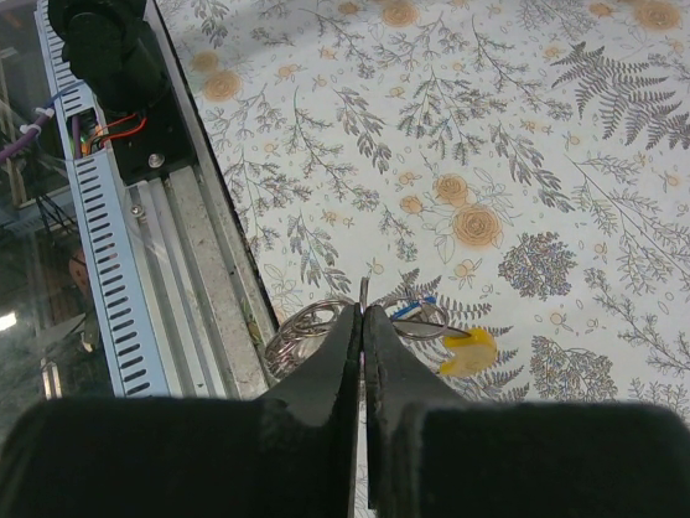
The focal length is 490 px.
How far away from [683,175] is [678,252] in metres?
0.076

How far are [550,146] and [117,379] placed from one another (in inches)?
16.23

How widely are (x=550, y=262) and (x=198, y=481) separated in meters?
0.394

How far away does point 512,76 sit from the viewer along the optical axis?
461 mm

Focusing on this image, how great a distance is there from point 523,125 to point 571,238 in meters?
0.118

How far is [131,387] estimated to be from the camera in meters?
0.379

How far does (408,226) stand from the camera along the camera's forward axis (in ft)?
1.341

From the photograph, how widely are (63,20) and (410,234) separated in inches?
12.27

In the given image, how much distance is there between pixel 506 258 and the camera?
38.9 centimetres

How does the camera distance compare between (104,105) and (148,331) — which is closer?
(148,331)

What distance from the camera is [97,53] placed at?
0.397m

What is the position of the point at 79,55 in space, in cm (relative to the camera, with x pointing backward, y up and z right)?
(-39.5, 16.4, -21.3)

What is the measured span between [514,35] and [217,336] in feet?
1.341

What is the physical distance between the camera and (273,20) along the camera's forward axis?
52.1 centimetres

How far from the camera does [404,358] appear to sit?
0.099 m

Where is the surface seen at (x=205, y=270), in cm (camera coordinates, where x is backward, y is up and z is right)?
(-41.3, -1.0, -11.7)

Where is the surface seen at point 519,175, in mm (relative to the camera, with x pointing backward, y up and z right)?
(-418, 73, 153)

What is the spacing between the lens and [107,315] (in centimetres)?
40.5

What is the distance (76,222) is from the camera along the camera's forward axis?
0.445m

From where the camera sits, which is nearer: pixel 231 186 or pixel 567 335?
pixel 567 335
